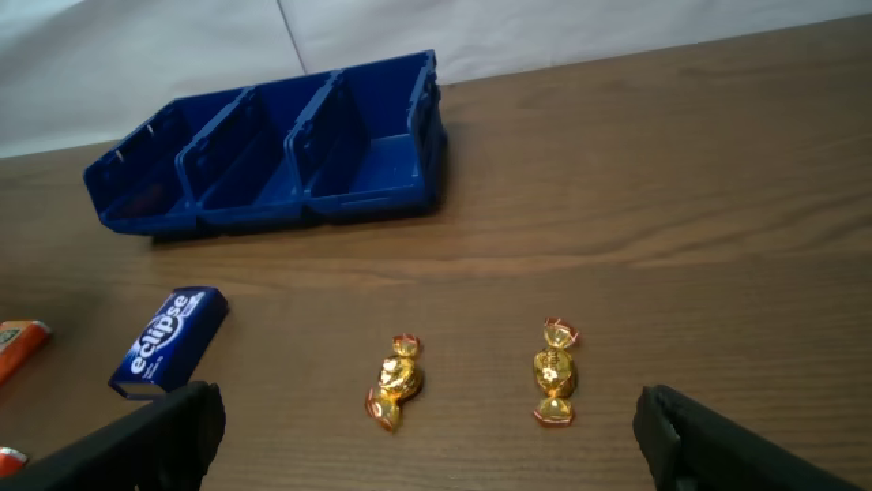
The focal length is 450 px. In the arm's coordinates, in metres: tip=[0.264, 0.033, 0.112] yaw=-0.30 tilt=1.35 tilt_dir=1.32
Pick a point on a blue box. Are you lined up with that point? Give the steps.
Blue box: at (168, 348)
Spot straight below the gripper: below the image
Gap right in the image ≈ -0.197 m
Gap up in the image ≈ 0.111 m
Image right, in the arm's axes = (cos(yaw), sin(yaw)) = (cos(-0.30), sin(-0.30)) = (0.955, -0.296)
Image up, in the arm's axes = (-sin(yaw), cos(yaw)) = (0.296, 0.955)
Move = gap right × image right + gap up × image up = -0.197 × (0.955, -0.296) + 0.111 × (0.296, 0.955) = (-0.155, 0.164) m
New position = tip + move = (0.264, 0.033) + (-0.155, 0.164) = (0.109, 0.197) m
Distance to move = √((-0.155)² + 0.164²) = 0.226 m
Lined up (within 0.02 m)? 0.226 ≥ 0.02, so no
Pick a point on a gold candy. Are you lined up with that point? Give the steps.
Gold candy: at (401, 375)
Spot straight below the gripper: below the image
Gap right in the image ≈ -0.045 m
Gap up in the image ≈ 0.081 m
Image right, in the arm's axes = (cos(yaw), sin(yaw)) = (cos(-0.30), sin(-0.30)) = (0.955, -0.296)
Image up, in the arm's axes = (-sin(yaw), cos(yaw)) = (0.296, 0.955)
Move = gap right × image right + gap up × image up = -0.045 × (0.955, -0.296) + 0.081 × (0.296, 0.955) = (-0.019, 0.091) m
New position = tip + move = (0.264, 0.033) + (-0.019, 0.091) = (0.245, 0.124) m
Distance to move = √((-0.019)² + 0.091²) = 0.093 m
Lined up (within 0.02 m)? 0.093 ≥ 0.02, so no
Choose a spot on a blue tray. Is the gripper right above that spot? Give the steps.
Blue tray: at (316, 145)
Spot straight below the gripper: below the image
Gap right in the image ≈ -0.120 m
Gap up in the image ≈ 0.278 m
Image right, in the arm's axes = (cos(yaw), sin(yaw)) = (cos(-0.30), sin(-0.30)) = (0.955, -0.296)
Image up, in the arm's axes = (-sin(yaw), cos(yaw)) = (0.296, 0.955)
Move = gap right × image right + gap up × image up = -0.120 × (0.955, -0.296) + 0.278 × (0.296, 0.955) = (-0.032, 0.301) m
New position = tip + move = (0.264, 0.033) + (-0.032, 0.301) = (0.232, 0.334) m
Distance to move = √((-0.032)² + 0.301²) = 0.303 m
Lined up (within 0.02 m)? 0.303 ≥ 0.02, so no
